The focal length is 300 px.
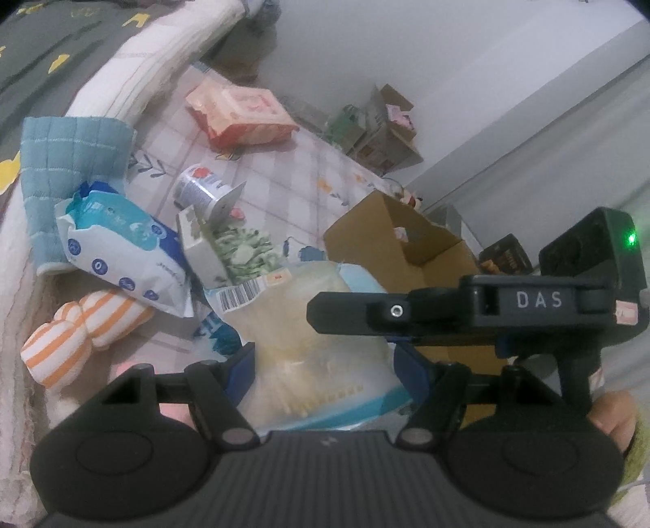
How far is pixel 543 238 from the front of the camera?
4.011ft

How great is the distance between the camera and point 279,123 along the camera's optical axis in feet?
1.43

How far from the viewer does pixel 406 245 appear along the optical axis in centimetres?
53.6

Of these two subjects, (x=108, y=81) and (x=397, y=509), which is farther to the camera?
(x=108, y=81)

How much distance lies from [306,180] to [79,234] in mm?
394

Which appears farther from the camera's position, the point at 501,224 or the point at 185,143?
the point at 501,224

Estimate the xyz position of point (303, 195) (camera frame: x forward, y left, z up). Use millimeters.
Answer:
(469, 39, 126)

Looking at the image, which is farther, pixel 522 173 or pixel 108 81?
pixel 522 173

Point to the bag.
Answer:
(321, 349)

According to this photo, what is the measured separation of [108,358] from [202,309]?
0.10 metres

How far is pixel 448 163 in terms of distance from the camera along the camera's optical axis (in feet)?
5.03

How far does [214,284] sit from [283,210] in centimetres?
19.6

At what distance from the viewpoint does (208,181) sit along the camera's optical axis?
28.6 cm

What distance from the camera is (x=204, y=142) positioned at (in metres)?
0.38

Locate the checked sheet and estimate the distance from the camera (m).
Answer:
(284, 171), 0.467 m

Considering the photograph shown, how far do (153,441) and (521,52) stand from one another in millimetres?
2052

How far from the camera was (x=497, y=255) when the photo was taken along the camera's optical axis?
1.16m

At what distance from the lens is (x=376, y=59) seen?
4.798ft

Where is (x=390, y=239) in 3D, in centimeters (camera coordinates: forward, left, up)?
(36.0, -7.5, 4.3)
